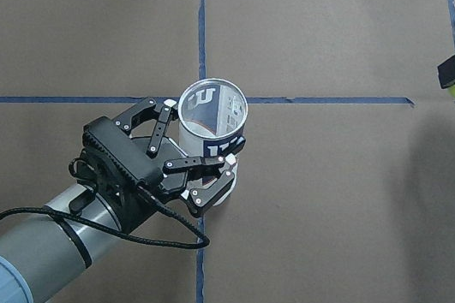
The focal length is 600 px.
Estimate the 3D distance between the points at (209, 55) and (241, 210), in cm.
25.6
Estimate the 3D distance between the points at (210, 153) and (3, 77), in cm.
41.8
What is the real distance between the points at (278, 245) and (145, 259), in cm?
18.2
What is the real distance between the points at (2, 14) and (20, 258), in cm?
54.4
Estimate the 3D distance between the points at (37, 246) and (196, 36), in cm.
49.7
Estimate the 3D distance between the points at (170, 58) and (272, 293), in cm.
38.8
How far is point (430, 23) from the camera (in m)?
0.945
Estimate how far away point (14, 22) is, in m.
0.942
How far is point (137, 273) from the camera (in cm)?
80.7
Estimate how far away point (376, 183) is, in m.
0.855
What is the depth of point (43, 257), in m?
0.545
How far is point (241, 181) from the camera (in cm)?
85.0
